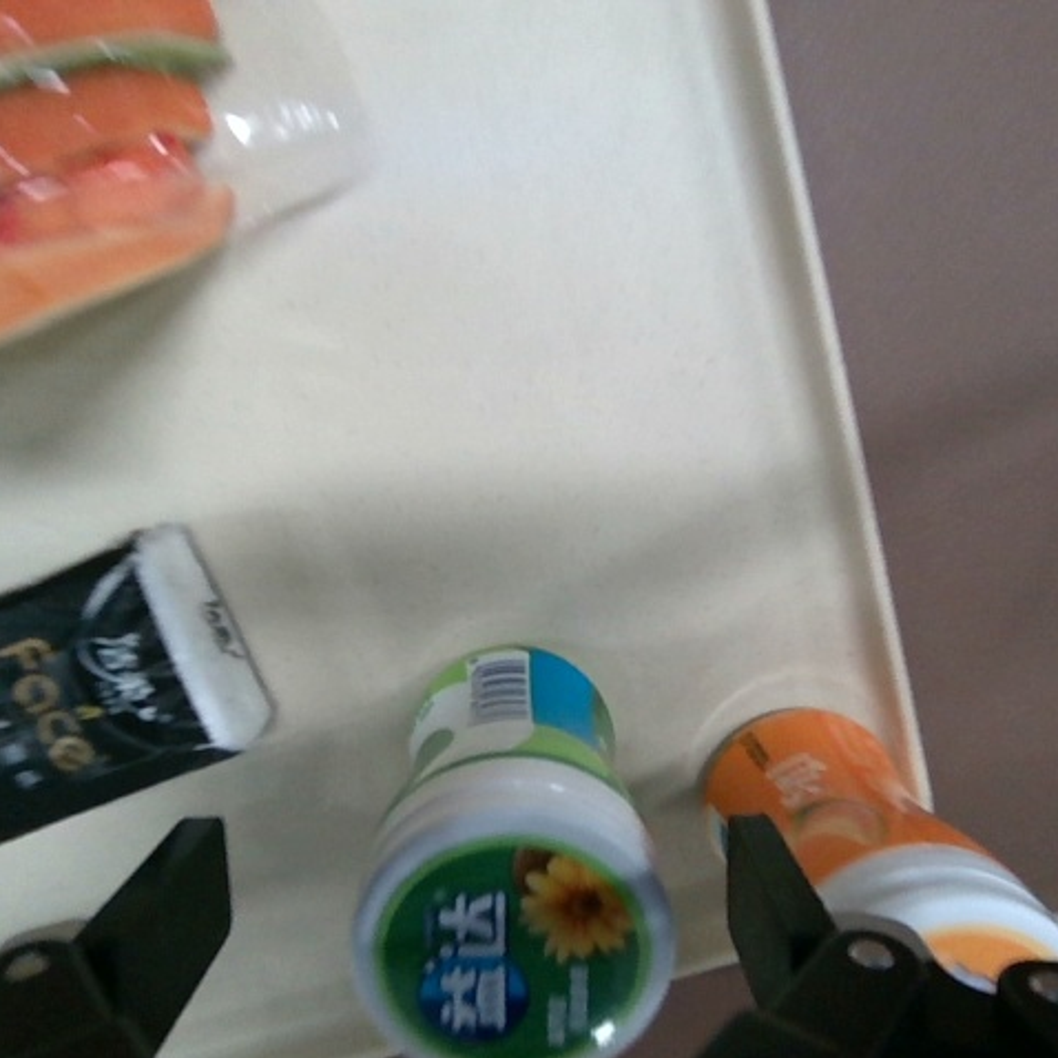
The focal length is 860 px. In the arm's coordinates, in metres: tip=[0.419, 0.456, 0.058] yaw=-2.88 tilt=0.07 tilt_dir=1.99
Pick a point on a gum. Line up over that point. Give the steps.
Gum: pixel (512, 888)
Spot straight below the gripper: (485, 825)
Offset right in the image: about 0.006 m
Offset up in the image: about -0.002 m
Image right, in the arm's axes = (cos(yaw), sin(yaw)) = (cos(-2.88), sin(-2.88)) = (-0.966, -0.259)
Image up, in the arm's axes = (-sin(yaw), cos(yaw)) = (0.259, -0.966)
Move = offset right * image right + offset up * image up = 0.006 * (-0.966, -0.259) + (-0.002) * (0.259, -0.966) = (-0.006, 0.000) m
New position = tip + move = (0.419, 0.456) + (-0.006, 0.000) = (0.413, 0.456) m
Length of the move = sqrt((-0.006)^2 + 0.000^2) = 0.006 m
Lined up to begin with (within 0.02 m)? 0.006 < 0.02, so yes
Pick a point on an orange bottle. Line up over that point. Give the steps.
Orange bottle: pixel (862, 831)
Spot straight below the gripper: (485, 825)
Offset right in the image: about 0.075 m
Offset up in the image: about -0.012 m
Image right, in the arm's axes = (cos(yaw), sin(yaw)) = (cos(-2.88), sin(-2.88)) = (-0.966, -0.259)
Image up, in the arm's axes = (-sin(yaw), cos(yaw)) = (0.259, -0.966)
Move = offset right * image right + offset up * image up = 0.075 * (-0.966, -0.259) + (-0.012) * (0.259, -0.966) = (-0.076, -0.008) m
New position = tip + move = (0.419, 0.456) + (-0.076, -0.008) = (0.343, 0.448) m
Length of the move = sqrt((-0.076)^2 + (-0.008)^2) = 0.076 m
Lined up to begin with (within 0.02 m)? 0.076 >= 0.02, so no
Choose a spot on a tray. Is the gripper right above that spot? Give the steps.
Tray: pixel (574, 377)
Spot straight below the gripper: (485, 825)
Offset right in the image: about 0.020 m
Offset up in the image: about 0.079 m
Image right, in the arm's axes = (cos(yaw), sin(yaw)) = (cos(-2.88), sin(-2.88)) = (-0.966, -0.259)
Image up, in the arm's axes = (-sin(yaw), cos(yaw)) = (0.259, -0.966)
Move = offset right * image right + offset up * image up = 0.020 * (-0.966, -0.259) + 0.079 * (0.259, -0.966) = (0.001, -0.081) m
New position = tip + move = (0.419, 0.456) + (0.001, -0.081) = (0.420, 0.375) m
Length of the move = sqrt(0.001^2 + (-0.081)^2) = 0.081 m
Lined up (within 0.02 m)? 0.081 >= 0.02, so no
